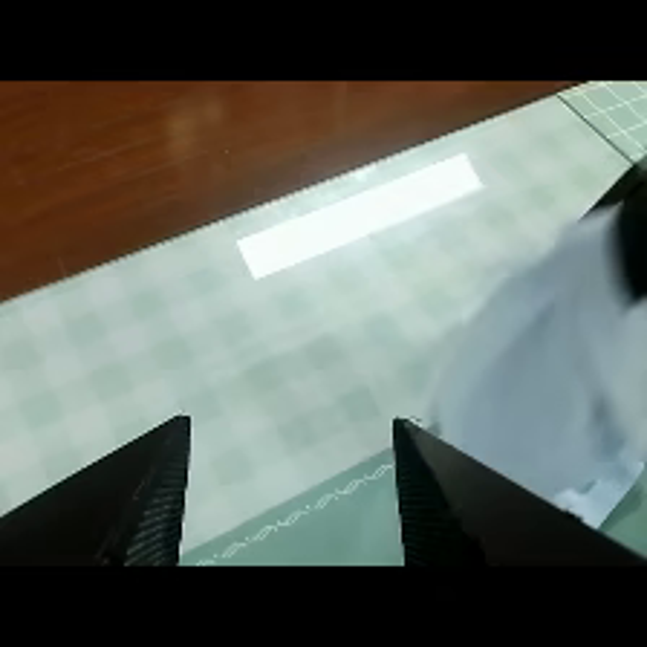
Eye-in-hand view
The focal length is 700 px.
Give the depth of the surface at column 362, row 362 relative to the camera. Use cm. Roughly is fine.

80 cm

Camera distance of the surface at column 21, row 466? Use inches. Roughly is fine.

28 in

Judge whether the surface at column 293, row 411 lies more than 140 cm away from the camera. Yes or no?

no

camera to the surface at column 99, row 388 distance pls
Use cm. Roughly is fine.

77 cm

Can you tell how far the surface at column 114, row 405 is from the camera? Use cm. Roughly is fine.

75 cm

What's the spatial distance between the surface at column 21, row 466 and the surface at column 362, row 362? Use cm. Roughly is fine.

38 cm

